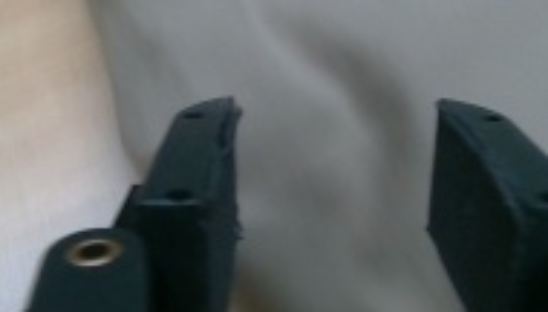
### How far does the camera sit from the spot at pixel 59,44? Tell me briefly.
The camera is 16.5 cm from the spot at pixel 59,44.

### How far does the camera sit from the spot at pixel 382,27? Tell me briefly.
The camera is 16.5 cm from the spot at pixel 382,27.

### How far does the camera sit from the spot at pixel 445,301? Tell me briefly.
The camera is 11.5 cm from the spot at pixel 445,301.

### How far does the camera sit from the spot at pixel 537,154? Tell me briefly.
The camera is 8.4 cm from the spot at pixel 537,154.

